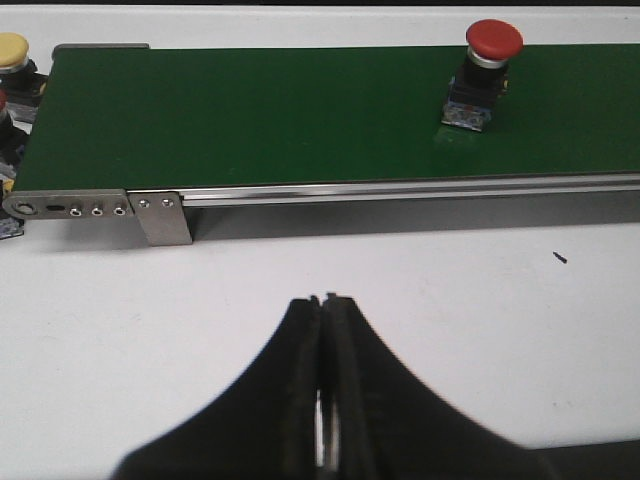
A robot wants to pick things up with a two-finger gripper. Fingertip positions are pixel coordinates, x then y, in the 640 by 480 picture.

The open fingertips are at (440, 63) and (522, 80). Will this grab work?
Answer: Yes

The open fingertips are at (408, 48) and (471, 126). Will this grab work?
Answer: No

